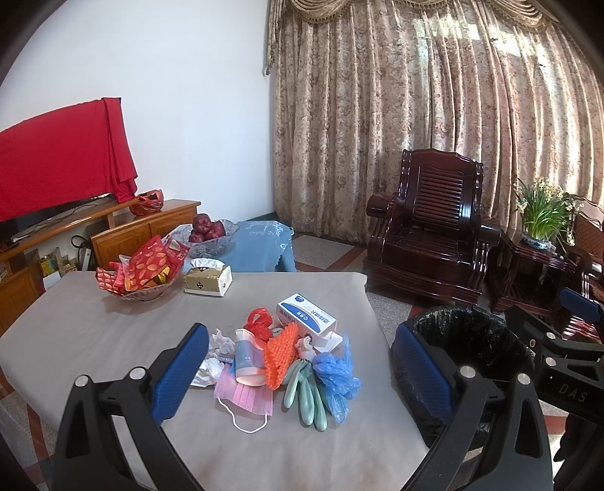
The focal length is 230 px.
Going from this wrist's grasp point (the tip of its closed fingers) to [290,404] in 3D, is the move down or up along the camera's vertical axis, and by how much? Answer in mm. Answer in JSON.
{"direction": "down", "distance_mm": 177}

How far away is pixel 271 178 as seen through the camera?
2.700 metres

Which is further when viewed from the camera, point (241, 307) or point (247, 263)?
point (247, 263)

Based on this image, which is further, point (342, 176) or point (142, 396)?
point (342, 176)

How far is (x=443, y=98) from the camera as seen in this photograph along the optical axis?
1.320 meters

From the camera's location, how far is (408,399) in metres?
0.280

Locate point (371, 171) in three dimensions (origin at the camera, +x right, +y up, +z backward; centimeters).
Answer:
(62.3, 77.1, -193.0)

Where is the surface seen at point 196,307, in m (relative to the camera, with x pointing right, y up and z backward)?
(-0.265, -0.126, -0.531)

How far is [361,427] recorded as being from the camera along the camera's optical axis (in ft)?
0.853

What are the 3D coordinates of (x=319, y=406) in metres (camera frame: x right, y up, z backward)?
(0.024, -0.215, -0.282)

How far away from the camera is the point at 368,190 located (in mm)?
2011

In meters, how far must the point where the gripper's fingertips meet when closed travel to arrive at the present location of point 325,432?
0.250

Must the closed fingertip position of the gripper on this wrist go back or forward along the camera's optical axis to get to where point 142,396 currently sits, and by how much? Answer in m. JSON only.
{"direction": "back", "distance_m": 0.078}

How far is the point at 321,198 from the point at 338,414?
86.50 inches

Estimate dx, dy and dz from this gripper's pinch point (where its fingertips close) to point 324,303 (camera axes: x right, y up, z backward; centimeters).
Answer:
(5.3, -7.8, -42.6)

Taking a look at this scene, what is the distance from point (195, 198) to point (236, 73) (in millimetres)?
1413

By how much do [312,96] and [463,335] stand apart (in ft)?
7.992

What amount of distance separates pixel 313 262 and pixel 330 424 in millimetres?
1653

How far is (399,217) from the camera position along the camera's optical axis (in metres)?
1.593

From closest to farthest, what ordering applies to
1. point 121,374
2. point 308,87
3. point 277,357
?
1. point 277,357
2. point 121,374
3. point 308,87

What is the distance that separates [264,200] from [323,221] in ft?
2.629

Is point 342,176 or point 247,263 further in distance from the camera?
point 342,176

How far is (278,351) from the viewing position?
0.935 ft

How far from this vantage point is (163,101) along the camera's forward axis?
4.294ft

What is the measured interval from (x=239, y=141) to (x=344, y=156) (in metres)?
1.098

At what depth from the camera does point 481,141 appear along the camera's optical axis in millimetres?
1280

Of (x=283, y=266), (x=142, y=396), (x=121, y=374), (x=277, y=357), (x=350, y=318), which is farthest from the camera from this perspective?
(x=283, y=266)
